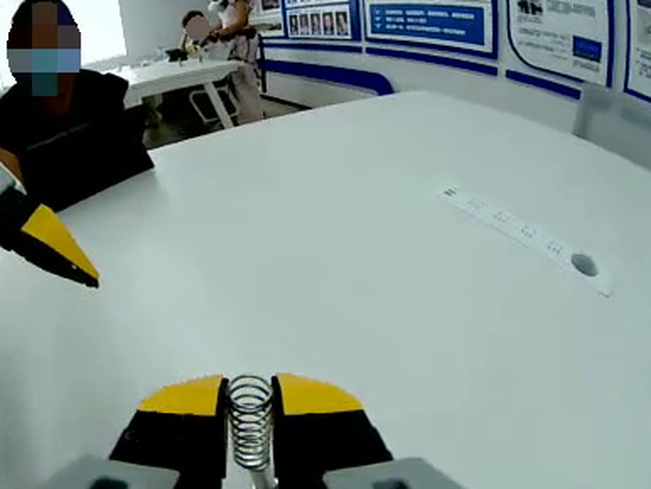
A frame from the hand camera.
### If you measured from the camera, how much farther would the spot at pixel 208,91 be than the spot at pixel 478,430 in centimeters? Round it. Use a full sentence.
From the camera, the spot at pixel 208,91 is more distant than the spot at pixel 478,430 by 175 cm.

### Judge whether the spot at pixel 376,147 lies more than 25 cm away from the camera.
yes

### If I'm looking through this camera, how far away is the spot at pixel 456,316 in centimeters? Round it. Use a full sentence.
In this image, the depth of the spot at pixel 456,316 is roughly 29 cm.

### Give me the depth of the spot at pixel 177,32. (Unit: centimeters) Round it. Use a full sentence.
The distance between the camera and the spot at pixel 177,32 comes out to 358 cm.

### Out of the spot at pixel 461,424 and the spot at pixel 331,231, which is closer in? Use a full sentence.
Comparing how far the spot at pixel 461,424 and the spot at pixel 331,231 are from the camera, the nearer is the spot at pixel 461,424.

